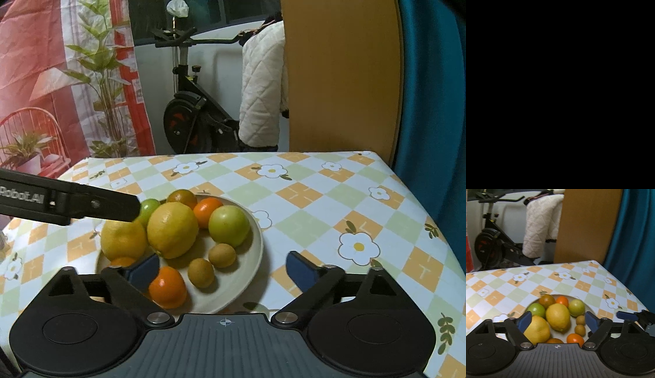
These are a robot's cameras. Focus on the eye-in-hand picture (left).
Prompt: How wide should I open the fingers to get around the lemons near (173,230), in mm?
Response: Approximately 58 millimeters.

